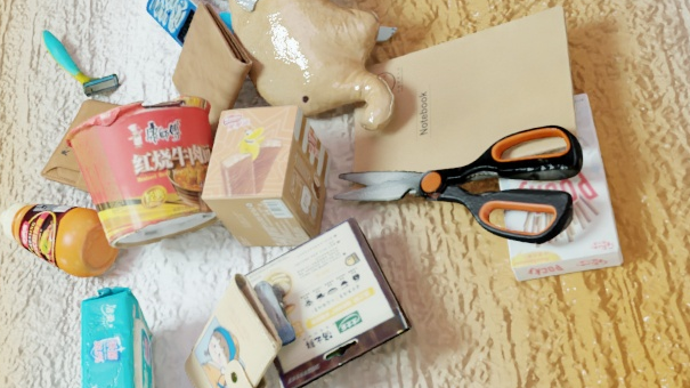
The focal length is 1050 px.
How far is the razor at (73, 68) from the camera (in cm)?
116.9
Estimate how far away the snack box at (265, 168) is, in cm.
94.2
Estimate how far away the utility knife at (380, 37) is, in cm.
107.5
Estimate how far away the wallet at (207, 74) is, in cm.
105.0
